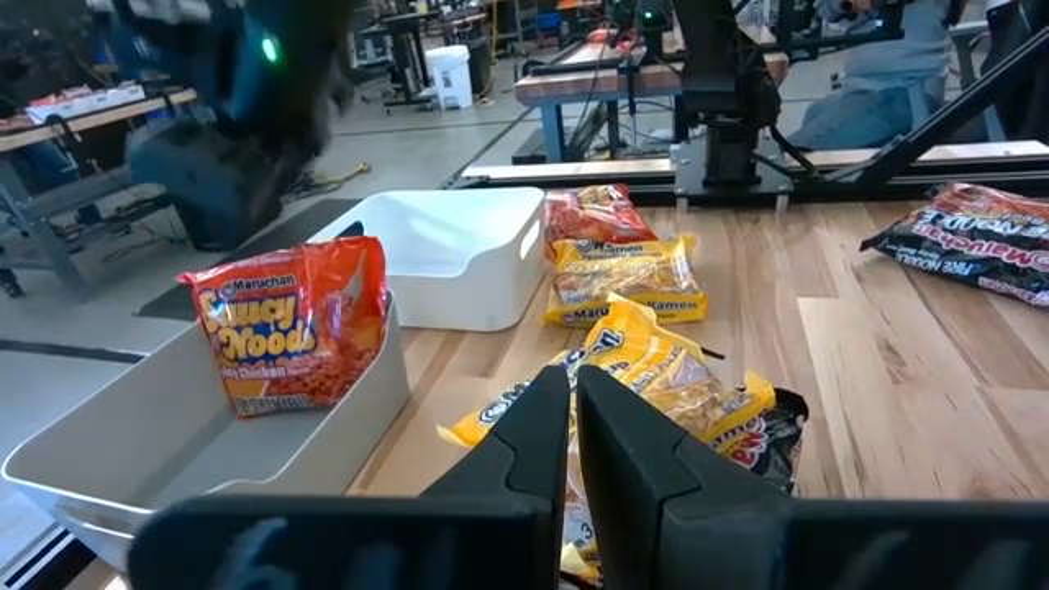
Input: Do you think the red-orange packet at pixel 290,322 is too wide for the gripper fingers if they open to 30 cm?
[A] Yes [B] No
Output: B
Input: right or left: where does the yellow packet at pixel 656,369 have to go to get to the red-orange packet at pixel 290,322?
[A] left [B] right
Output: A
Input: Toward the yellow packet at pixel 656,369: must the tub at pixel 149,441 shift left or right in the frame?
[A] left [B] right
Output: B
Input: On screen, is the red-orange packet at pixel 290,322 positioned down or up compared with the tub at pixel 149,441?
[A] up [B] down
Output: A
